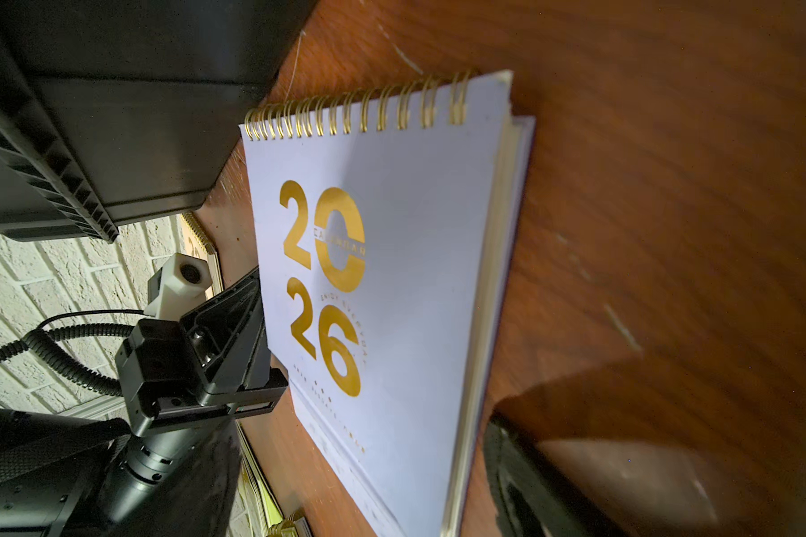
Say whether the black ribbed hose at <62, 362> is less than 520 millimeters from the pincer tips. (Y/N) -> Y
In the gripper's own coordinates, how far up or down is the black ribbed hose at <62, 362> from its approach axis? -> down 51 millimeters
